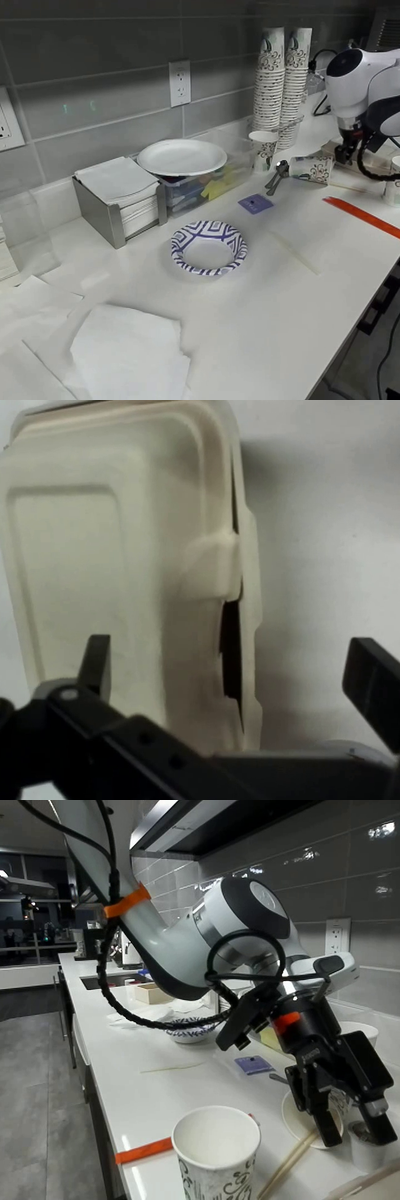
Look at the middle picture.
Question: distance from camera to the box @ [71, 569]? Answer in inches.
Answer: ~8.0 inches

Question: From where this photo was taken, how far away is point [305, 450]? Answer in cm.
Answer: ~20.7 centimeters

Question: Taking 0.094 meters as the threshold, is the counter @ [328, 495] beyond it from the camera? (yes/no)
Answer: yes

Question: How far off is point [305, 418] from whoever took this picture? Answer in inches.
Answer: ~8.0 inches

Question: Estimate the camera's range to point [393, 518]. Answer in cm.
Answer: ~19.6 centimeters

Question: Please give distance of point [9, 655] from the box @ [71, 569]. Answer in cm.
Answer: ~26.2 centimeters

